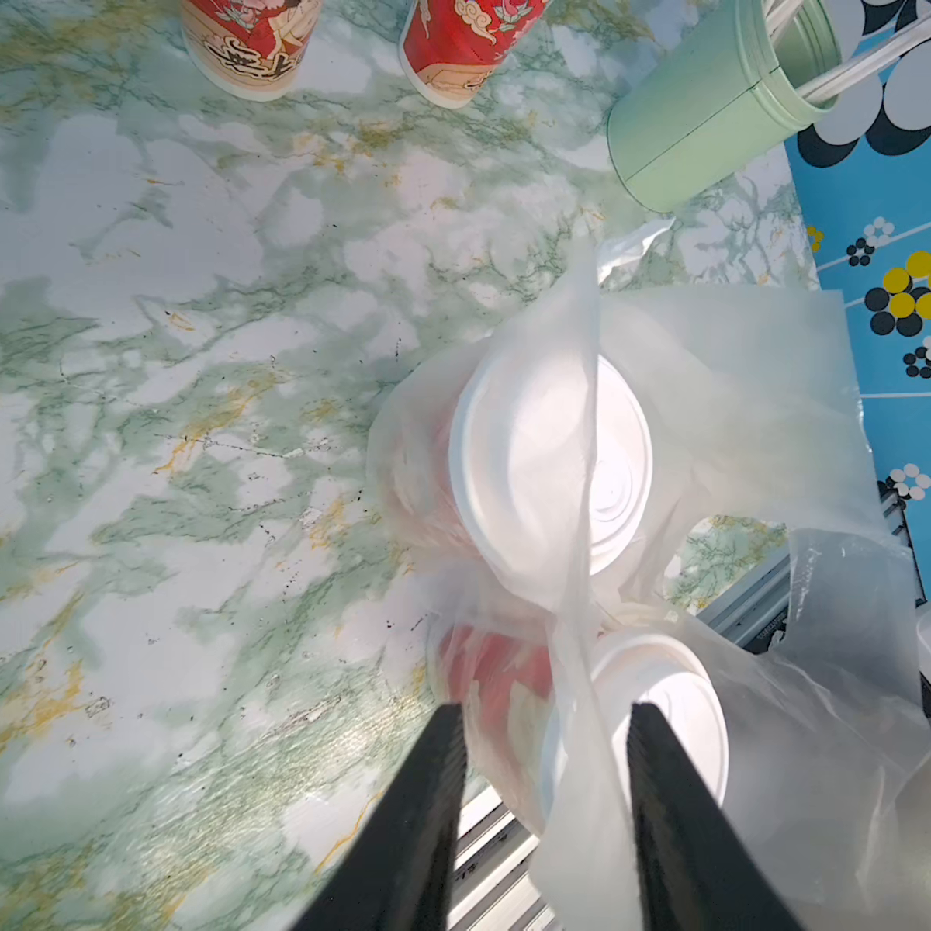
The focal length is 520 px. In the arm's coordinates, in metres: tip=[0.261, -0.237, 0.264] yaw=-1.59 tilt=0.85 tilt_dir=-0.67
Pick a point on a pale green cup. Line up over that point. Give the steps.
Pale green cup: at (716, 105)
Spot straight below the gripper: (289, 597)
Offset right in the image ≈ 0.248 m
Offset up in the image ≈ 0.328 m
Image right, in the arm's axes = (cos(yaw), sin(yaw)) = (cos(-1.59), sin(-1.59)) = (-0.019, -1.000)
Image up, in the arm's axes = (-sin(yaw), cos(yaw)) = (1.000, -0.019)
Move = offset right · image right + offset up · image up = 0.248 · (-0.019, -1.000) + 0.328 · (1.000, -0.019) = (0.323, -0.254) m
Goal = tip + move = (0.261, -0.237) + (0.323, -0.254) = (0.584, -0.491) m
Distance to move = √(0.323² + (-0.254)²) = 0.411 m
Lined up before moving (within 0.02 m)? 0.411 ≥ 0.02, so no
